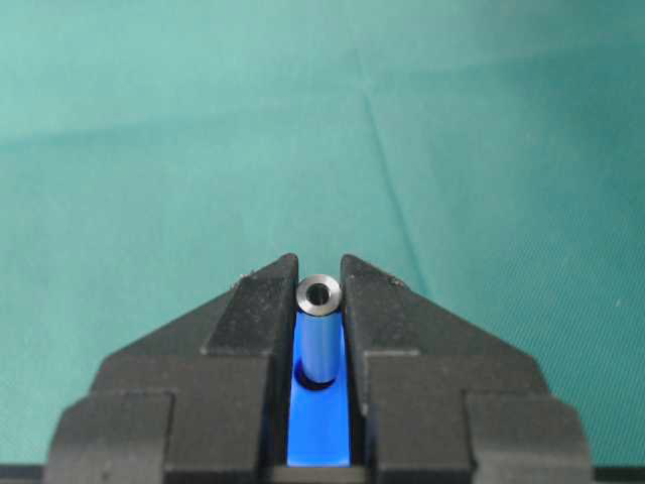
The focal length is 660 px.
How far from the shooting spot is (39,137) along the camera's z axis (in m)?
0.31

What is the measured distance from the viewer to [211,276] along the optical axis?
27.2cm

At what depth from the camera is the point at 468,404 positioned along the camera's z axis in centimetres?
8.2

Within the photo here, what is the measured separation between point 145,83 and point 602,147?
0.734 feet

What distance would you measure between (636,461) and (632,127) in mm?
161

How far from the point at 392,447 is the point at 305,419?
0.12 meters

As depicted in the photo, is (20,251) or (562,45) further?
(562,45)

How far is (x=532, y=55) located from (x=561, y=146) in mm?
60

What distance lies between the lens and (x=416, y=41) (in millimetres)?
344

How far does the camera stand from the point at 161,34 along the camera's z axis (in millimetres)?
347

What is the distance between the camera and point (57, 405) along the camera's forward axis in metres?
0.24

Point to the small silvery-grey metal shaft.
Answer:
[319, 338]

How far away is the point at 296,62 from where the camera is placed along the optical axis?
0.34 m

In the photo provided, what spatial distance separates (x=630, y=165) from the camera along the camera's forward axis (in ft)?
0.99

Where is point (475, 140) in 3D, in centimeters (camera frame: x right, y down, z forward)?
(7.4, -5.2, 31.0)

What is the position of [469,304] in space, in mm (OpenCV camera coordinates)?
(61, 21, 265)

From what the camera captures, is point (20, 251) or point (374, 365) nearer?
point (374, 365)

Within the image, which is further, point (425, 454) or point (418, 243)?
point (418, 243)
